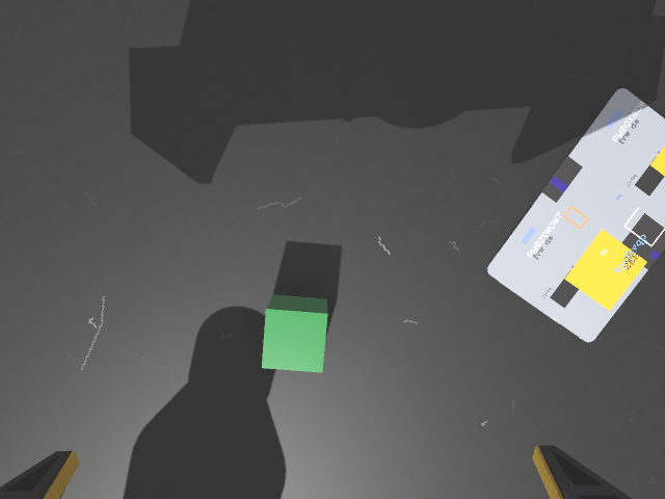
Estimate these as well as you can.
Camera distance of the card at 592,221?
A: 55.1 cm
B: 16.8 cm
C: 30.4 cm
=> B
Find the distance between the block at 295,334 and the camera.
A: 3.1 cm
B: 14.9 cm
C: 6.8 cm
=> B
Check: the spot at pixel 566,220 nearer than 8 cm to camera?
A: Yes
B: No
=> B
